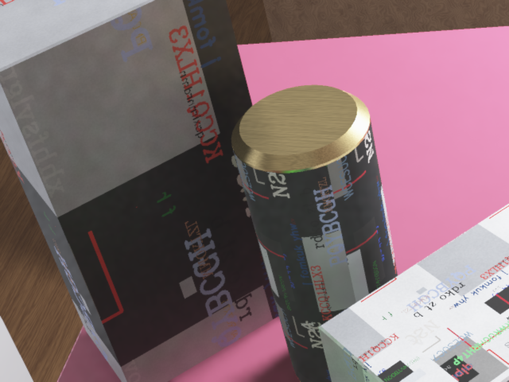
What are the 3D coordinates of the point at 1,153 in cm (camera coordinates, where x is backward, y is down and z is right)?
(-248.3, -9.0, -60.1)

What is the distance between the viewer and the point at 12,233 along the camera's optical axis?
2.221 metres

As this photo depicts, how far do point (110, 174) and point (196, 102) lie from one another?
4.5cm

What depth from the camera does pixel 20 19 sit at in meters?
0.400

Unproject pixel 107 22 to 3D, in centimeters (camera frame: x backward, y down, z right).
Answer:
(-38.5, -6.2, -5.4)

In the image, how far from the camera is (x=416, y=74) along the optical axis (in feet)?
2.108

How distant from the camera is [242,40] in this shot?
2666 mm

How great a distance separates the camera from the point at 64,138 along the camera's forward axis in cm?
39.7

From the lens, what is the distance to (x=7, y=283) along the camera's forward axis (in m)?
2.091

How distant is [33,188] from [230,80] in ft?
0.308

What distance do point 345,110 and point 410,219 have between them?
163 millimetres

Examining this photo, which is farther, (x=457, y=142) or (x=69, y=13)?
(x=457, y=142)

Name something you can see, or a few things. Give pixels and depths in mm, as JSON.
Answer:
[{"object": "can", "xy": [314, 210], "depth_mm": 383}]

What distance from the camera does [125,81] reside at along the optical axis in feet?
1.311

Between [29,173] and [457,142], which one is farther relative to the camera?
[457,142]

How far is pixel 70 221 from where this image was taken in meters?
0.416

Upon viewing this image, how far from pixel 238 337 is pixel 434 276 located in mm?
135

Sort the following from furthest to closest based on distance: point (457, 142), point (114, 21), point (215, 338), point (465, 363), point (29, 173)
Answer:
point (457, 142) → point (215, 338) → point (29, 173) → point (114, 21) → point (465, 363)
